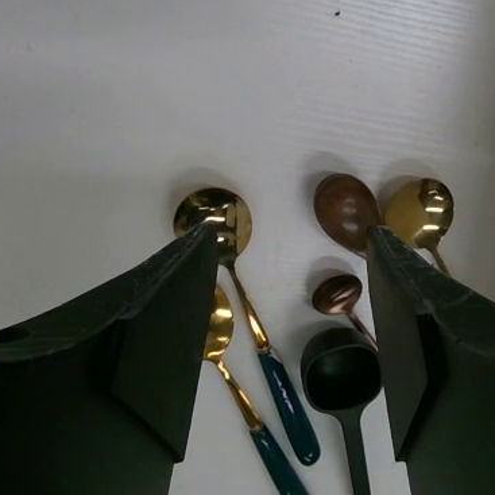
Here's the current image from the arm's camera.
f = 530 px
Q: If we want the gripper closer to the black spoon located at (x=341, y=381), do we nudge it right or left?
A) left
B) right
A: B
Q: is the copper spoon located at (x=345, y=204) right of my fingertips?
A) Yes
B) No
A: A
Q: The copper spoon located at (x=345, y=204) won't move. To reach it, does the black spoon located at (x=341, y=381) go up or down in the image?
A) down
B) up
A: B
